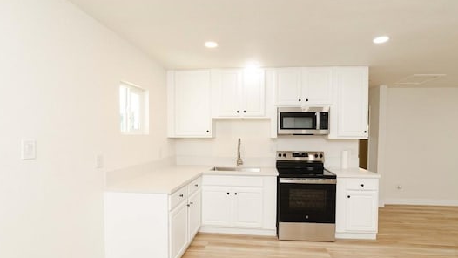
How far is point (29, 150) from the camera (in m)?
1.468
